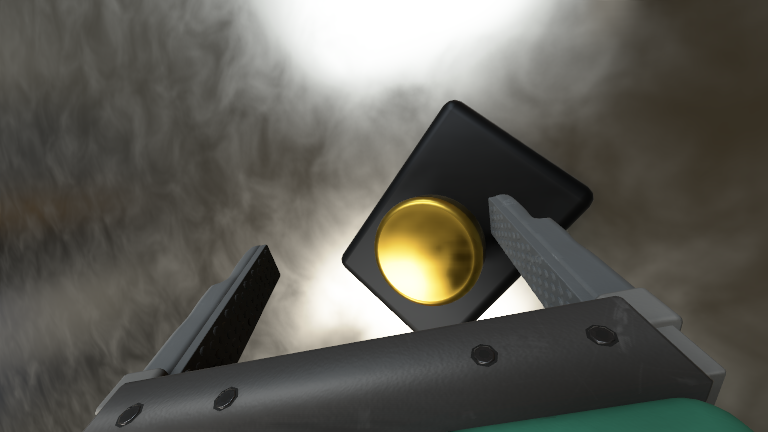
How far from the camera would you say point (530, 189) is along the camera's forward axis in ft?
0.542

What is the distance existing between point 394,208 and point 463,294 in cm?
5.3

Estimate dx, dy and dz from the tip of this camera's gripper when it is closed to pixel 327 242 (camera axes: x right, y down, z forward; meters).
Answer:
(-0.051, 0.014, 0.133)

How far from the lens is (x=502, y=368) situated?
0.052 meters

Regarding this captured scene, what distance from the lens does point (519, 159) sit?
16.5 cm

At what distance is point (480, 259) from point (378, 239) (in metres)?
0.051

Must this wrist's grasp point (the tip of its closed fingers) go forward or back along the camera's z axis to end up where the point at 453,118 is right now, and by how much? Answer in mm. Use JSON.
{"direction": "forward", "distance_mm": 24}

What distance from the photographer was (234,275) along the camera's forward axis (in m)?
0.129

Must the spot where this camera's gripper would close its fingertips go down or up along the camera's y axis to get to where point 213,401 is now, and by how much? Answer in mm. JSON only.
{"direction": "down", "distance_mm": 25}

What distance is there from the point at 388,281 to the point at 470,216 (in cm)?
5.3

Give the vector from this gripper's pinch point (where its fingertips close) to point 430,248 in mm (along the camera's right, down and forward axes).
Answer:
(25, 4, -7)

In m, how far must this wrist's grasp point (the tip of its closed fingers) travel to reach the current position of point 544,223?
0.075

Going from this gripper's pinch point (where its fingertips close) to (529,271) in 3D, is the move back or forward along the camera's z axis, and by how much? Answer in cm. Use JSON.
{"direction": "back", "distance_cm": 4.3}

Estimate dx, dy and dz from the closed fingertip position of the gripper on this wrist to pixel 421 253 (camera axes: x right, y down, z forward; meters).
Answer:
(0.021, 0.007, -0.004)

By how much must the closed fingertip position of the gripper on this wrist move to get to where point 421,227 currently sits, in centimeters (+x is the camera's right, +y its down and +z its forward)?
(2.1, -0.6, -0.6)

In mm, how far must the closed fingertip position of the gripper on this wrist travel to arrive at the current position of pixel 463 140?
78

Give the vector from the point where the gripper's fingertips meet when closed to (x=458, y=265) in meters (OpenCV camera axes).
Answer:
(0.038, 0.012, -0.011)

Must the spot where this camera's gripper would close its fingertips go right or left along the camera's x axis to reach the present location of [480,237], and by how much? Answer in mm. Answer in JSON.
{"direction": "right", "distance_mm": 47}

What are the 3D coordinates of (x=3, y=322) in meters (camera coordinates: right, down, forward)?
(-0.837, 0.234, 0.663)

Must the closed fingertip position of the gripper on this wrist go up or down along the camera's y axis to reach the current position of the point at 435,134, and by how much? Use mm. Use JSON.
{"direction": "up", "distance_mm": 60}
